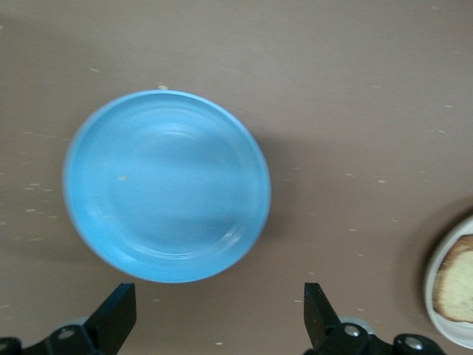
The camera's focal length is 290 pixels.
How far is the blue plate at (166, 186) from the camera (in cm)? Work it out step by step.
Physical size: about 20.2 cm
Edge pixels: (63, 186), (270, 186)
Size in the image = 270 - 63 = 207 px
Distance = focal length * physical size / size in the image = 290 * 20.2 / 207 = 28.3 cm
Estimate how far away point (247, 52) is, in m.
0.278
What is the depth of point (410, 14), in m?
0.277
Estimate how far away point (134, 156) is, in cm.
29.1
